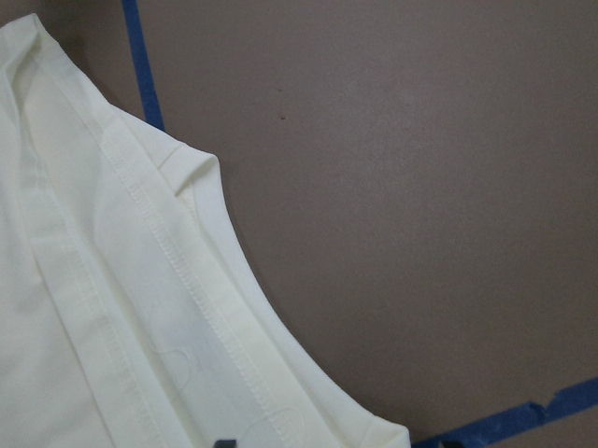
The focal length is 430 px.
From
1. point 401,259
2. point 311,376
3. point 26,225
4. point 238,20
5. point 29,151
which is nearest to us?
point 311,376

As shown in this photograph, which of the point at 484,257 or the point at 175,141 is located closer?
the point at 484,257

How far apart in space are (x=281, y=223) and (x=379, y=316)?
6.9 cm

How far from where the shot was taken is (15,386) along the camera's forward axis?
0.21m

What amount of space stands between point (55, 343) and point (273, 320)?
11.0cm

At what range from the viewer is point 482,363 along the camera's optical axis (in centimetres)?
18.9

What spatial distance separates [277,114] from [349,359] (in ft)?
0.47

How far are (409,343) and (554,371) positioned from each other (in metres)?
0.06

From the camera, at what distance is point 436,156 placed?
23.3cm

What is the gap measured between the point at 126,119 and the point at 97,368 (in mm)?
145

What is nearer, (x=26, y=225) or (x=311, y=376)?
(x=311, y=376)

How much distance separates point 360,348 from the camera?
19.7 centimetres

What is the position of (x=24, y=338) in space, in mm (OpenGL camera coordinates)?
(-139, -58, -217)

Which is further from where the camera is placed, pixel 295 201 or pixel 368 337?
pixel 295 201

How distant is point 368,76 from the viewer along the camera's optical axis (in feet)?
0.85

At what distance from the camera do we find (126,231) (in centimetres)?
23.6

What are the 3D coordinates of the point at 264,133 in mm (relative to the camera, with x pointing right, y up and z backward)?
(-21, 52, -251)

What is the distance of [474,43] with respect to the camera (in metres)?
0.26

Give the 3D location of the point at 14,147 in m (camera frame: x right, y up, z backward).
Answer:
(-0.177, 0.047, -0.267)

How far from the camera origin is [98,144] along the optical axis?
0.855ft

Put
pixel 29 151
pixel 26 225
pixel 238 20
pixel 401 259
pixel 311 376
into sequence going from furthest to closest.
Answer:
pixel 238 20
pixel 29 151
pixel 26 225
pixel 401 259
pixel 311 376

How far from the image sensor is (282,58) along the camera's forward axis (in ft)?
0.89
